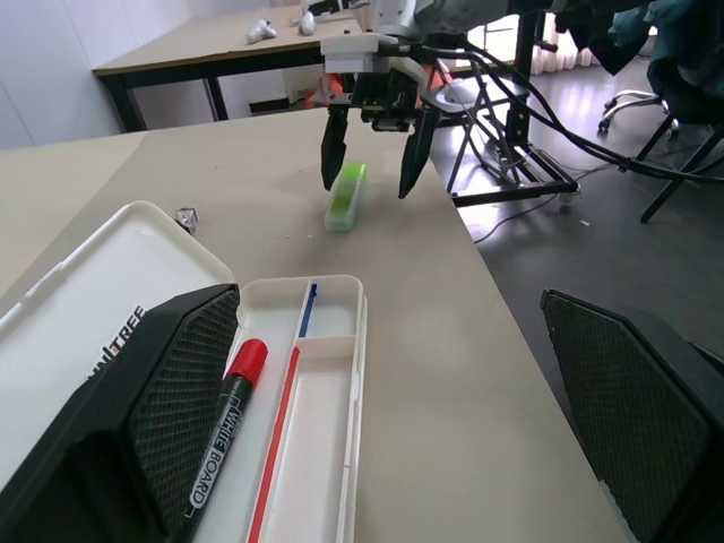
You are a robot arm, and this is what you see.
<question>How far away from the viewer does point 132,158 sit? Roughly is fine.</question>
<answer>I'd estimate 61 centimetres.</answer>
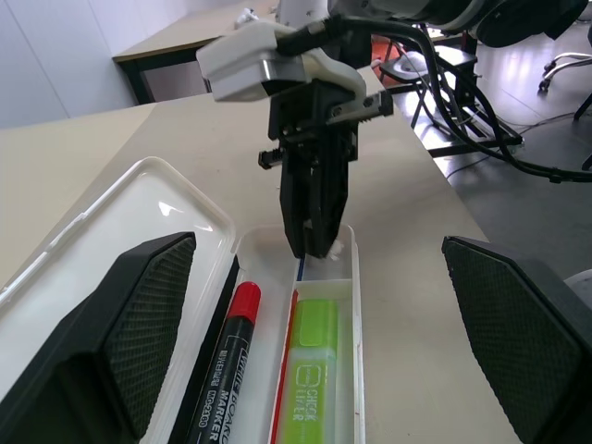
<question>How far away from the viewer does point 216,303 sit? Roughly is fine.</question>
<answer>I'd estimate 23 centimetres.</answer>
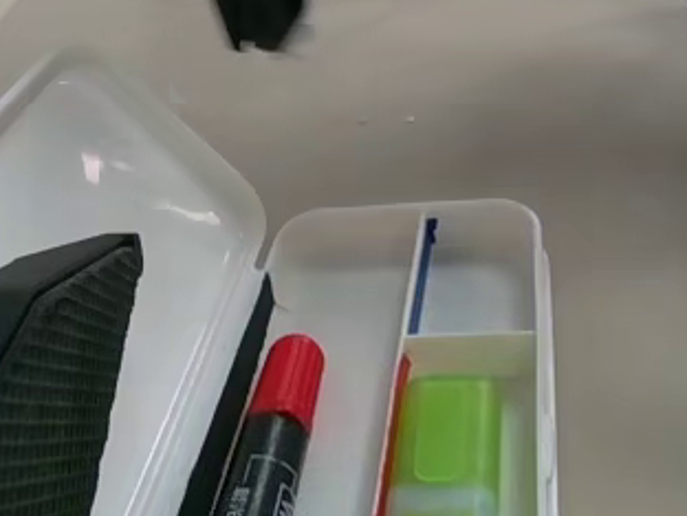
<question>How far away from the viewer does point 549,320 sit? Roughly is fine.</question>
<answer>I'd estimate 25 centimetres.</answer>
